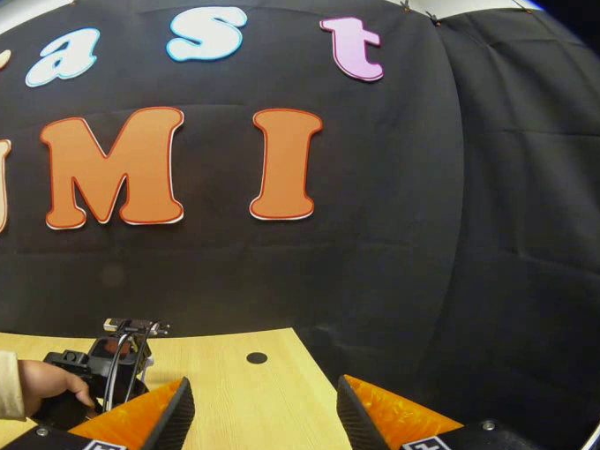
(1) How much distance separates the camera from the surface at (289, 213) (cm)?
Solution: 70.8
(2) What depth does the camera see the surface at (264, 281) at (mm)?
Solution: 726
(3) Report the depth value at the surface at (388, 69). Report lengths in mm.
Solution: 711
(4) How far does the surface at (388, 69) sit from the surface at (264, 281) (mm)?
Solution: 809
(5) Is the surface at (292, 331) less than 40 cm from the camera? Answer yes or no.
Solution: no
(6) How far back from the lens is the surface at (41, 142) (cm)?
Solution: 45.0
